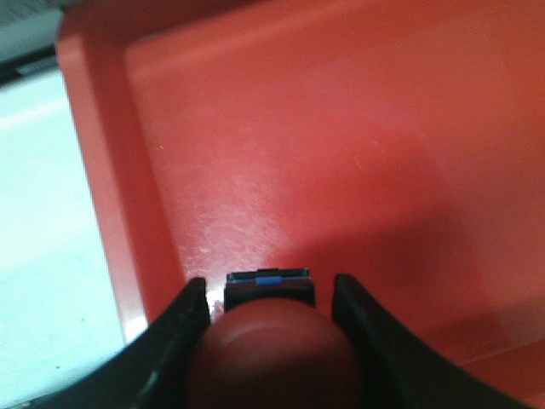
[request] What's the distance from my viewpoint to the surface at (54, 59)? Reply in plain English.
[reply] The camera is separated from the surface at (54, 59) by 9.8 inches.
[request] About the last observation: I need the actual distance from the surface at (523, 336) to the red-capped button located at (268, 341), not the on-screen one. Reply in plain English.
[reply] The segment joining the surface at (523, 336) and the red-capped button located at (268, 341) has a length of 6.8 inches.
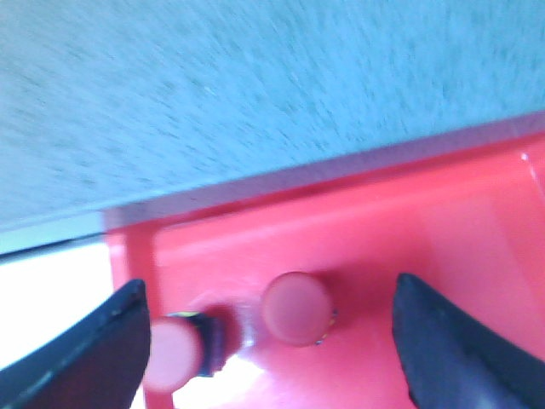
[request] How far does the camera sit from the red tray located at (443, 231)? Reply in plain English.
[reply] The camera's distance to the red tray located at (443, 231) comes out to 11.8 inches.
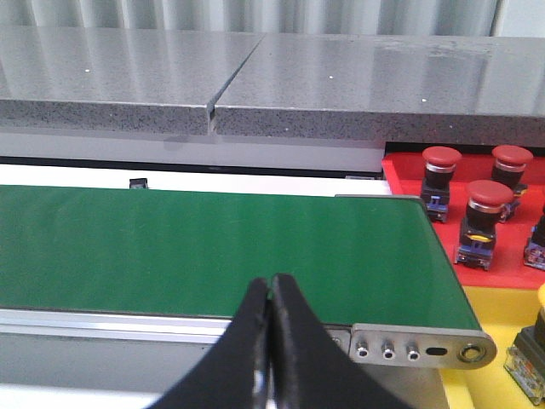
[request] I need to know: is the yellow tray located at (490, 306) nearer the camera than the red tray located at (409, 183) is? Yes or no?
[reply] Yes.
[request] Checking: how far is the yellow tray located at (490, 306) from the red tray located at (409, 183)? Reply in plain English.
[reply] The straight-line distance between the yellow tray located at (490, 306) and the red tray located at (409, 183) is 9.1 inches.
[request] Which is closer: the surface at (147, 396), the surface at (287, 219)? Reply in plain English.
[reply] Of the surface at (147, 396) and the surface at (287, 219), nearest the camera position is the surface at (147, 396).
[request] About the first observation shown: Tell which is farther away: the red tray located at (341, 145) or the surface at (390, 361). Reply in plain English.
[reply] In terms of distance to the camera, between the red tray located at (341, 145) and the surface at (390, 361) the larger belongs to the red tray located at (341, 145).
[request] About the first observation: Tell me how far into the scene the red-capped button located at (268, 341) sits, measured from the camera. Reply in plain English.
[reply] From where the picture was taken, the red-capped button located at (268, 341) is about 3.4 inches away.
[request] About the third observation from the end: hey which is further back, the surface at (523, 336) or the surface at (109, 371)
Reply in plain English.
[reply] Between the surface at (523, 336) and the surface at (109, 371), the more distant from the lens is the surface at (523, 336).
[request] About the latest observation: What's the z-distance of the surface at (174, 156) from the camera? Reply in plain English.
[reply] Judging by eye, the surface at (174, 156) is 22.5 inches from the camera.
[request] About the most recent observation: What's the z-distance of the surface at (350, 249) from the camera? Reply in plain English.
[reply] Looking through the camera, the surface at (350, 249) is about 12.0 inches away.
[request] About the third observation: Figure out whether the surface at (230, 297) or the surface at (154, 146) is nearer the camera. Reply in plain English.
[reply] Out of the surface at (154, 146) and the surface at (230, 297), closest to the camera is the surface at (230, 297).
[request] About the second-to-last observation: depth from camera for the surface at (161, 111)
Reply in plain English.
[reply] The surface at (161, 111) sits 9.3 inches from the camera.
